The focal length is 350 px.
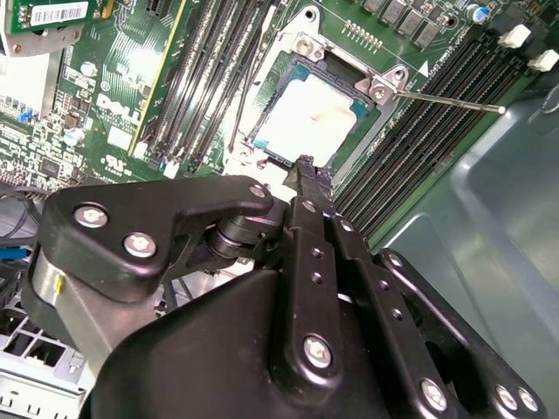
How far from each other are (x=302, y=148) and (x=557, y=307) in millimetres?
137

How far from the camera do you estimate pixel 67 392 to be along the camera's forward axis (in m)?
0.23

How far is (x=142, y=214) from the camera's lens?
0.08 m

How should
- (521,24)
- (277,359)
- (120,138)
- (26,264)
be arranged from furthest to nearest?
(26,264)
(120,138)
(521,24)
(277,359)

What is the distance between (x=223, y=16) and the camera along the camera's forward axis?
171 millimetres

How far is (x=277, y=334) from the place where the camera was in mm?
67

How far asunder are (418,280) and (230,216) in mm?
64

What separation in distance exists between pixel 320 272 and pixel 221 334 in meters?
0.03

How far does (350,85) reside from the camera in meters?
0.19

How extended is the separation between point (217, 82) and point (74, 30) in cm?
6.9

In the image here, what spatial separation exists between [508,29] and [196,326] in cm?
18.2

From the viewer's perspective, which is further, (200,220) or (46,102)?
(46,102)

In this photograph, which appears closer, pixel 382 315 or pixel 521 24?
pixel 382 315

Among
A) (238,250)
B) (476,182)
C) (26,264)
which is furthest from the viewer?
(26,264)

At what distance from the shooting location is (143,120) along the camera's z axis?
0.17 m

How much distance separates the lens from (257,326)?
7.0 cm

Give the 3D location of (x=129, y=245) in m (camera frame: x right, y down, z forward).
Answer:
(-0.029, 0.008, 0.068)

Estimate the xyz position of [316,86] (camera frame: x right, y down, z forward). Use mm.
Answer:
(20, -64, 183)

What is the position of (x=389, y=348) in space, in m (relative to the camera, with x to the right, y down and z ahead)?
(0.024, 0.030, 0.073)

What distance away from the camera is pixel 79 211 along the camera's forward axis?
0.227ft

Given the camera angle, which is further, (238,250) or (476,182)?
(476,182)

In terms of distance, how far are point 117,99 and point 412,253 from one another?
0.652ft

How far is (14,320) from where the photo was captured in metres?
0.24
